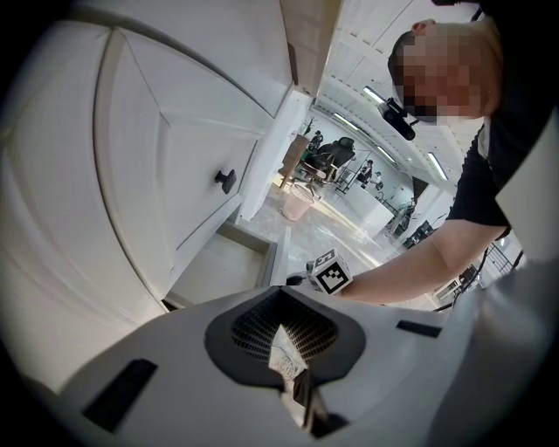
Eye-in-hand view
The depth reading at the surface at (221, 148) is 0.13 m.
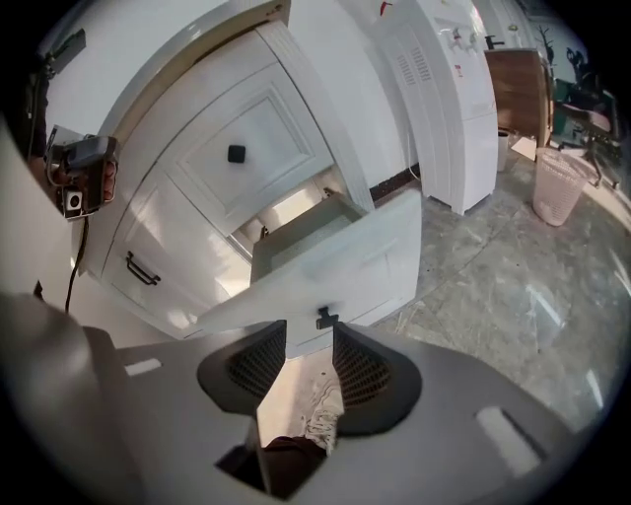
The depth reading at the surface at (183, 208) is 0.25 m.
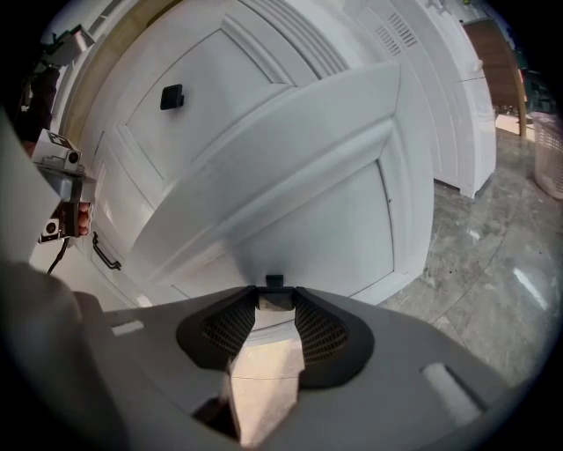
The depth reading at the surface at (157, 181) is 0.15 m.
